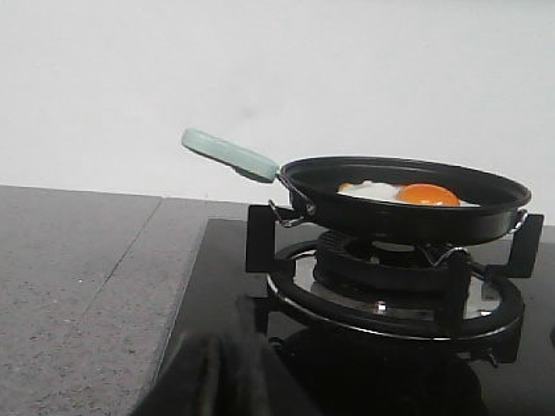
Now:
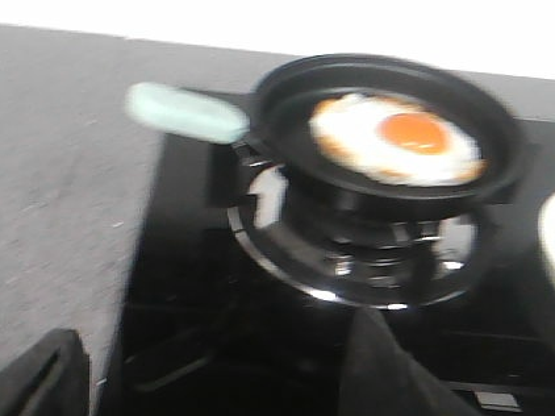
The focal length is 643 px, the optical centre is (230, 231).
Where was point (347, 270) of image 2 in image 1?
[386, 309]
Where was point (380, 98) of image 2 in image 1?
[391, 183]
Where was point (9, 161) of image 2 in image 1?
[62, 256]
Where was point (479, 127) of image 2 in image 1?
[482, 198]
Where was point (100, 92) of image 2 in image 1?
[140, 223]
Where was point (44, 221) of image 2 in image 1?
[95, 289]
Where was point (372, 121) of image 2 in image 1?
[389, 192]
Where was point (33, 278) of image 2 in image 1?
[87, 319]
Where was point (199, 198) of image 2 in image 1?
[236, 277]
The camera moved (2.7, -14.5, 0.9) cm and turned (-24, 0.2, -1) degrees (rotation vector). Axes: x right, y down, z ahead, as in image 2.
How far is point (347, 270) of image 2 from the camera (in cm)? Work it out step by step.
Match in image 1: (386, 309)
Lens distortion: small
Corrected for the turn = (386, 309) rotated by (24, -0.2, 1) degrees = (390, 36)
Parallax in y = 36 − 270 = -234 px
Pixels from centre = 36 − 231 = -195 px
Depth = (focal length × move down − pixels from centre × move ahead) / parallax = (643 × (-14.5) − (-195) × 0.9) / (-234) = (-9323.5 − (-175.5)) / (-234) = -9148 / (-234) = 39.1 cm
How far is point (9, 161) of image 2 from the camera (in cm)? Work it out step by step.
Match in image 1: (62, 256)
Lens distortion: small
Corrected for the turn = (62, 256) rotated by (24, -0.2, 1) degrees = (49, -29)
Parallax in y = -29 − 161 = -190 px
Pixels from centre = -29 − 231 = -260 px
Depth = (focal length × move down − pixels from centre × move ahead) / parallax = (643 × (-14.5) − (-260) × 0.9) / (-190) = (-9323.5 − (-234)) / (-190) = -9089.5 / (-190) = 47.8 cm
